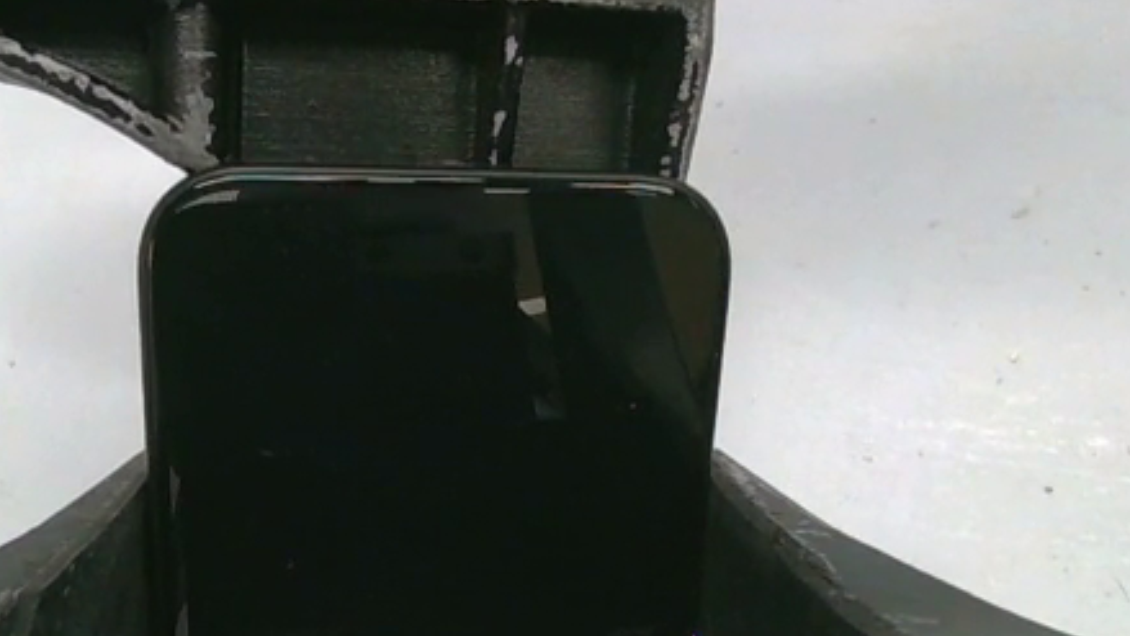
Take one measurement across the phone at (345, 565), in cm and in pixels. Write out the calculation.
Real span: about 7.0 cm
Endpoints: (155, 565), (698, 565)
Span in pixels = 698 - 155 = 543 px
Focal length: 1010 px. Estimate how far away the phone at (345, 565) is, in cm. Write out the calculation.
Depth = focal length * real span / span in pixels = 1010 * 7.0 / 543 = 13.0 cm
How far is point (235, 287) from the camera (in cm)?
11.9
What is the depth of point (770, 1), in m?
0.307
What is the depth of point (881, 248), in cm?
27.1
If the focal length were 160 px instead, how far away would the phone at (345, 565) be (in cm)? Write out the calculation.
Depth = focal length * real span / span in pixels = 160 * 7.0 / 543 = 2.1 cm
